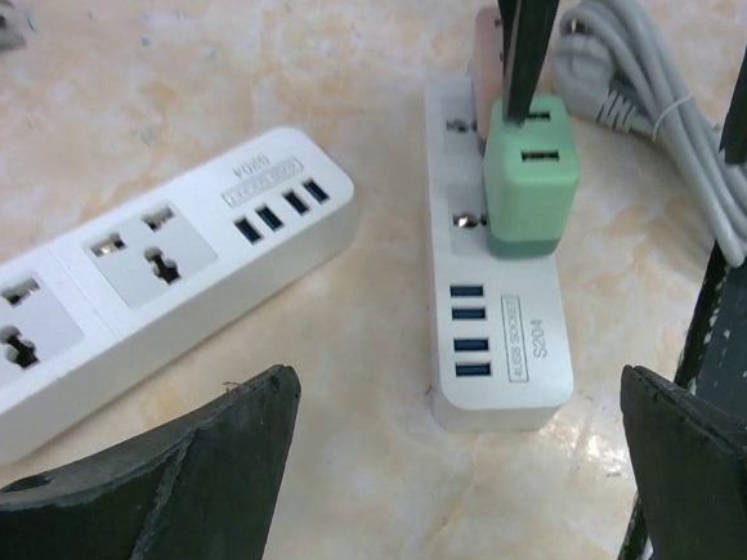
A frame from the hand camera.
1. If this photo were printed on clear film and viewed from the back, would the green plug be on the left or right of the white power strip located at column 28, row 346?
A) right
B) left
B
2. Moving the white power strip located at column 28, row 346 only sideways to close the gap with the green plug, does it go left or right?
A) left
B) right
B
